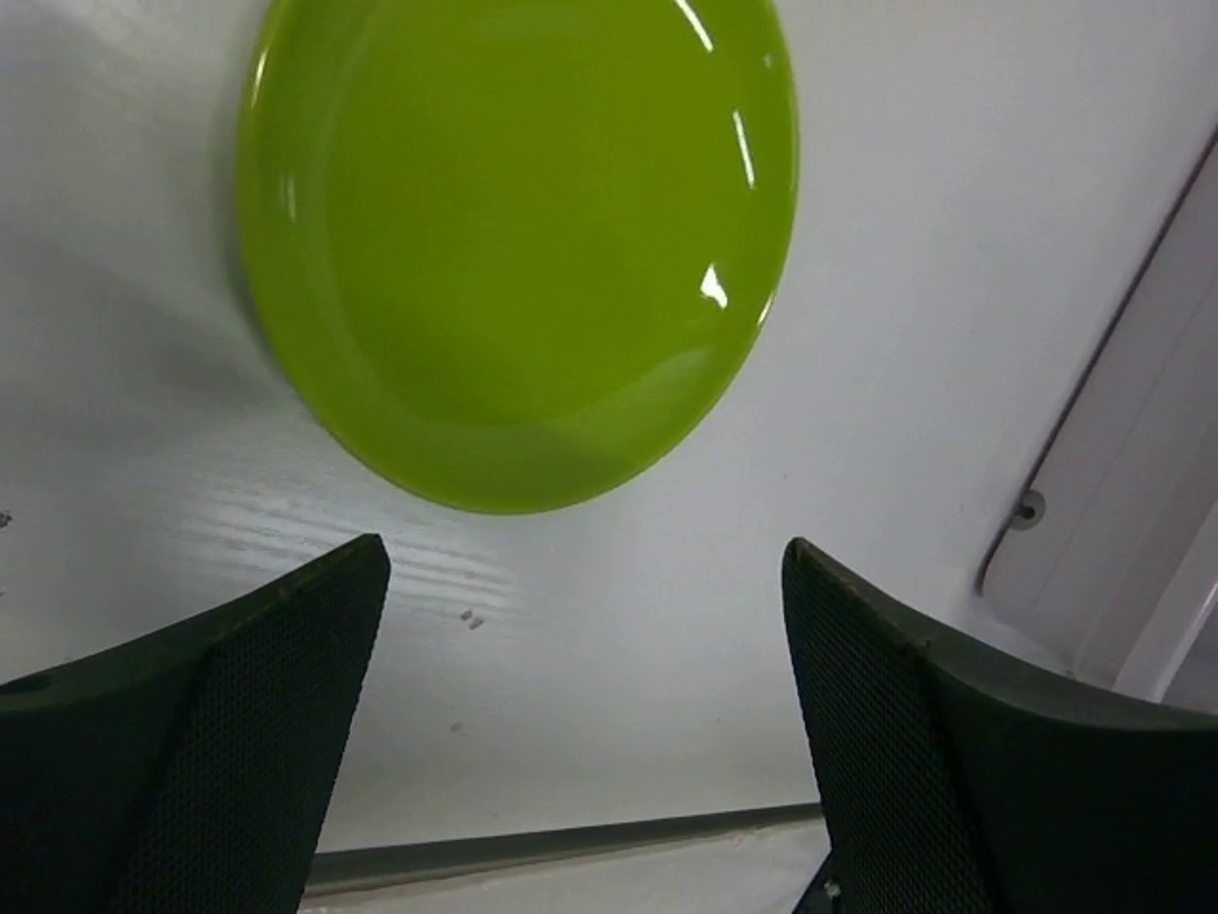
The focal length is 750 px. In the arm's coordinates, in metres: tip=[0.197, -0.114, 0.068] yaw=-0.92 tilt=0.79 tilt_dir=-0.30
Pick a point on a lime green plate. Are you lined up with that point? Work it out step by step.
Lime green plate: at (516, 229)
Spot straight below the gripper: (449, 455)
Offset right in the picture ~ 0.027 m
Offset up in the picture ~ 0.051 m
Picture right, in the arm's axes = (cos(yaw), sin(yaw)) = (cos(-0.92), sin(-0.92)) = (0.606, -0.796)
Picture up, in the arm's axes = (-sin(yaw), cos(yaw)) = (0.796, 0.606)
Move = offset right * picture right + offset up * picture up = 0.027 * (0.606, -0.796) + 0.051 * (0.796, 0.606) = (0.057, 0.009) m
Goal = tip + move = (0.197, -0.114) + (0.057, 0.009) = (0.254, -0.105) m
Length of the move = sqrt(0.057**2 + 0.009**2) = 0.058 m
Lined up (within 0.02 m)? 0.058 >= 0.02, so no
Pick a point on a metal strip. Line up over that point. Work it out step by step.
Metal strip: at (1028, 505)
Spot straight below the gripper: (449, 455)
Offset right in the picture ~ 0.377 m
Offset up in the picture ~ -0.142 m
Picture right, in the arm's axes = (cos(yaw), sin(yaw)) = (cos(-0.92), sin(-0.92)) = (0.606, -0.796)
Picture up, in the arm's axes = (-sin(yaw), cos(yaw)) = (0.796, 0.606)
Move = offset right * picture right + offset up * picture up = 0.377 * (0.606, -0.796) + (-0.142) * (0.796, 0.606) = (0.115, -0.386) m
Goal = tip + move = (0.197, -0.114) + (0.115, -0.386) = (0.312, -0.500) m
Length of the move = sqrt(0.115**2 + (-0.386)**2) = 0.403 m
Lined up before the move (within 0.02 m)? 0.403 >= 0.02, so no
